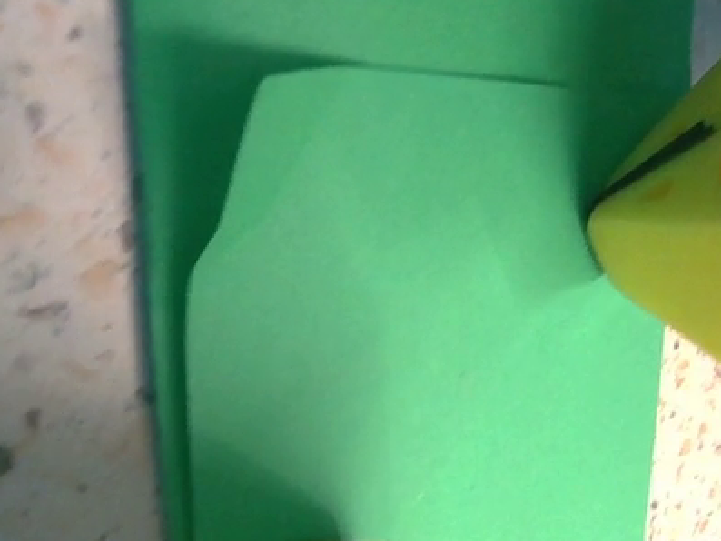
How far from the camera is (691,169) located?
0.314ft

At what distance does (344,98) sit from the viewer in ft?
0.27

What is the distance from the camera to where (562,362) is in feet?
0.37

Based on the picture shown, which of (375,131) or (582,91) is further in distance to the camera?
(582,91)

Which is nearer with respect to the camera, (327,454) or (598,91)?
(327,454)

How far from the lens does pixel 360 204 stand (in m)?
0.09

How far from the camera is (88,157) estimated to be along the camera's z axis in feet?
0.22

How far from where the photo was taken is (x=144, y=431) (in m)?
0.07

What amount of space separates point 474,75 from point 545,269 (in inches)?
1.23

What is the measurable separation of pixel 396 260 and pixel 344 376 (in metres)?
0.02

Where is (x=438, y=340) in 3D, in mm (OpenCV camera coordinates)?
(11, 10, 96)

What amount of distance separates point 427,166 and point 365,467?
0.131 feet

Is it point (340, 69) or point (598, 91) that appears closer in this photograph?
point (340, 69)

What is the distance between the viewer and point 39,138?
0.212 feet

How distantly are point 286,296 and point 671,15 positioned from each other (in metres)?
0.08

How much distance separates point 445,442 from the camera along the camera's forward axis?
0.328ft

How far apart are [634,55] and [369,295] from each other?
60mm

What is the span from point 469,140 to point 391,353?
30 millimetres

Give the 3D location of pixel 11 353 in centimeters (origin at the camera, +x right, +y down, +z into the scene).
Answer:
(-3.3, 0.8, 6.5)

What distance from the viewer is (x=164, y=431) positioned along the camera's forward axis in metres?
0.07

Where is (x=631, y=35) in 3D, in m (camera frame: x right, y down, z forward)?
(0.041, -0.036, 0.111)
